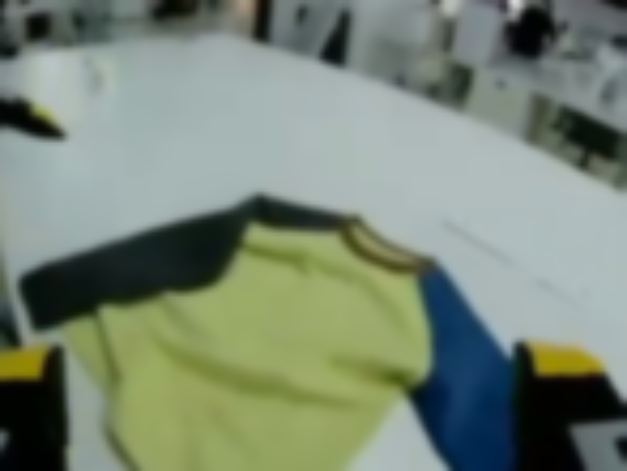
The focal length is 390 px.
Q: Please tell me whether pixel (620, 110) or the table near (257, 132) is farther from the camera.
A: pixel (620, 110)
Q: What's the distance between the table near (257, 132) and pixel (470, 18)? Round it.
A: 2.12 m
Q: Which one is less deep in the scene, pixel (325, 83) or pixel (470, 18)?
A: pixel (325, 83)
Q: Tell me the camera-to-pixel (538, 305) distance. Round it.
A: 0.45 m
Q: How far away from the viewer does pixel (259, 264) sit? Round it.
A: 0.45 m
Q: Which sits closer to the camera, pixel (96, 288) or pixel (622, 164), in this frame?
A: pixel (96, 288)
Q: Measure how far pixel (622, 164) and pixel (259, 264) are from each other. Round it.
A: 3.19 m
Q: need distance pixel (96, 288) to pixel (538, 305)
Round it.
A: 0.53 m
